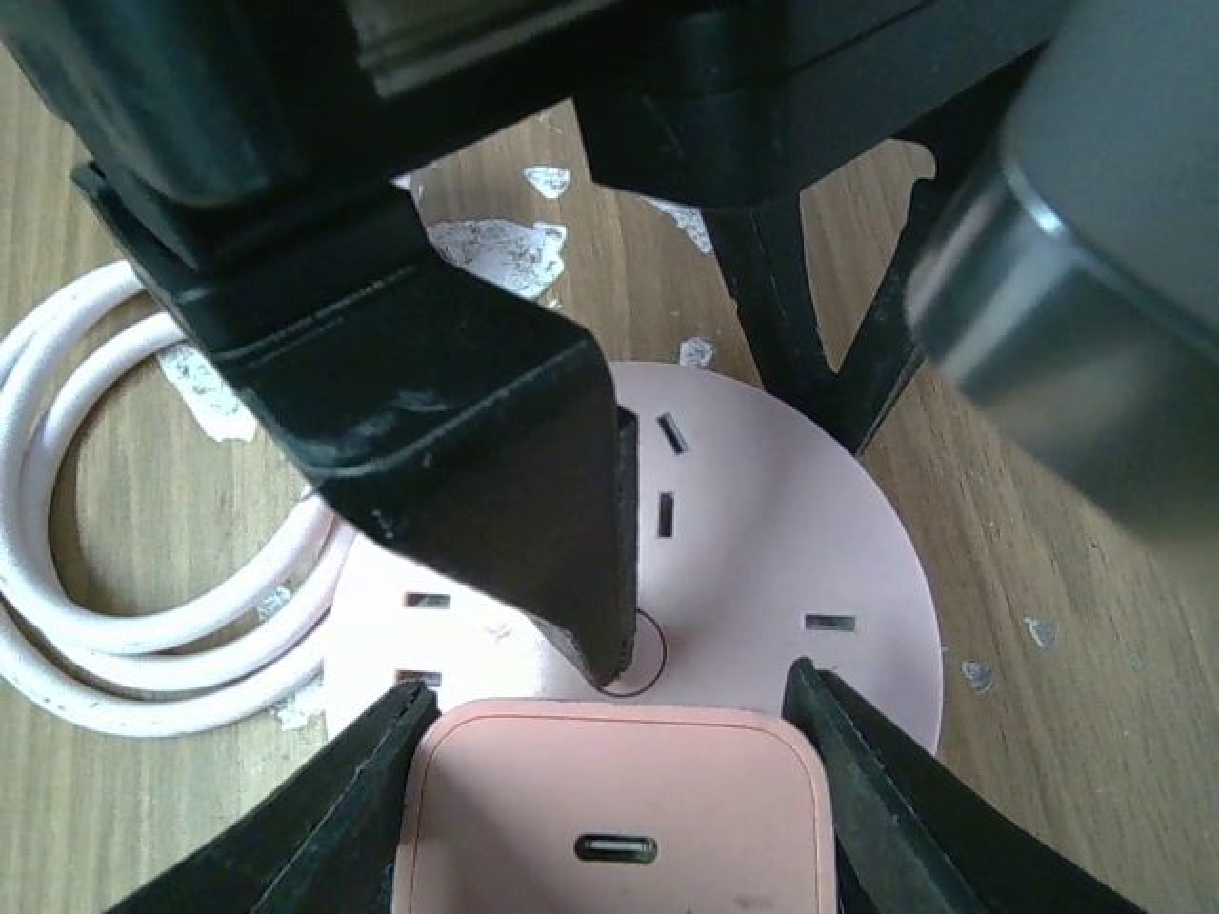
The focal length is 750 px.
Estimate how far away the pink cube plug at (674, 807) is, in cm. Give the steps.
Physical size ~ 4.2 cm
Edge pixels: (406, 807), (829, 807)
Apparent size = 829 - 406 = 423 px
Distance = focal length * physical size / apparent size = 750 * 4.2 / 423 = 7.4 cm
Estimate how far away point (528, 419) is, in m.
0.050
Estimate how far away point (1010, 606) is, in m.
0.142
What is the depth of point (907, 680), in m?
0.115
